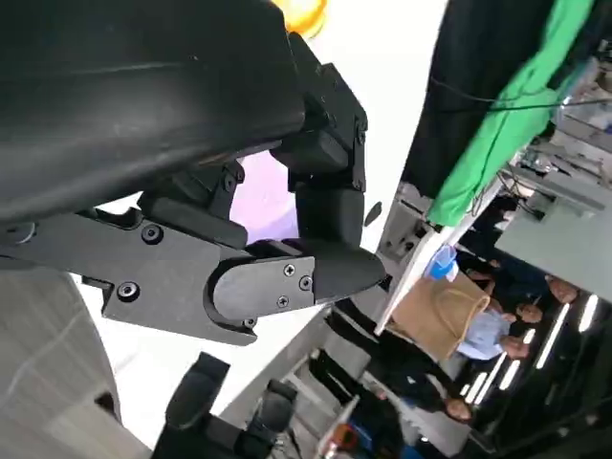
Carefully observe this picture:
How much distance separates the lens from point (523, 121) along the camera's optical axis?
914 mm

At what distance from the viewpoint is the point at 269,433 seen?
25.1 centimetres

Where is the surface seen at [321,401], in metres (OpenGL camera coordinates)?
(0.102, -1.637, -3.597)

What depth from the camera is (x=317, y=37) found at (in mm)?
322

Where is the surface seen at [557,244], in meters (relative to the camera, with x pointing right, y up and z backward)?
(0.774, -0.042, -1.171)

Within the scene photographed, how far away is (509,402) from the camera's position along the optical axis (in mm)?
4219

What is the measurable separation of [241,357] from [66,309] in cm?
73.2

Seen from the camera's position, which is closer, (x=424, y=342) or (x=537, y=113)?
(x=537, y=113)

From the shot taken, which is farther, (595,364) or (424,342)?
(595,364)

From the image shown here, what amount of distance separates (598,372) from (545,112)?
11.724ft

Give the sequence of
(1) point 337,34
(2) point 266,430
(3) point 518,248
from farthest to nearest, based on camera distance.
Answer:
(3) point 518,248 > (1) point 337,34 > (2) point 266,430

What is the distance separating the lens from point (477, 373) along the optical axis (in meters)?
4.34

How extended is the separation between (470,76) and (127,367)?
2.374 feet

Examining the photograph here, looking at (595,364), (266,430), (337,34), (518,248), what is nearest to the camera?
(266,430)

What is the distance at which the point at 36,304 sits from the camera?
956 mm

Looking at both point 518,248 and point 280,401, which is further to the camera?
point 518,248

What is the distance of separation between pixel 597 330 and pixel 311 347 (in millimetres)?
2894

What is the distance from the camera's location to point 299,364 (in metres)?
3.62

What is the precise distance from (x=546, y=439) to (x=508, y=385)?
667 mm

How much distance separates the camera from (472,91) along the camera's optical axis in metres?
0.72

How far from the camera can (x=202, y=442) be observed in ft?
0.87

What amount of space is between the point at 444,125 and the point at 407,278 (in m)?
0.53

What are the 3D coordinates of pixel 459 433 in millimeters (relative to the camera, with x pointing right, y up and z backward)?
(1697, -2330, -4268)
